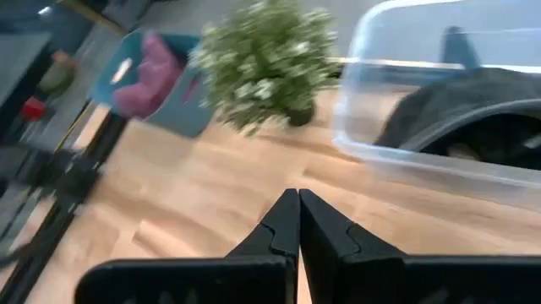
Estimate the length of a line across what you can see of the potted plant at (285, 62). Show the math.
Actual size ≈ 15.2 cm
Edges: (206, 76), (331, 54)
Size in the image = √((331 - 206)² + (76 - 54)²) = 127 px
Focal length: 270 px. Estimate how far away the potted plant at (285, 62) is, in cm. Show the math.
Depth = focal length · actual size / size in the image = 270 · 15.2 / 127 = 32.3 cm
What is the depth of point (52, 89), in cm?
280.1
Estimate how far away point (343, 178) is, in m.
0.431
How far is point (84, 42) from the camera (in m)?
3.106
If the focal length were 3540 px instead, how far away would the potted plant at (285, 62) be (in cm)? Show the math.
Depth = focal length · actual size / size in the image = 3540 · 15.2 / 127 = 423.7 cm
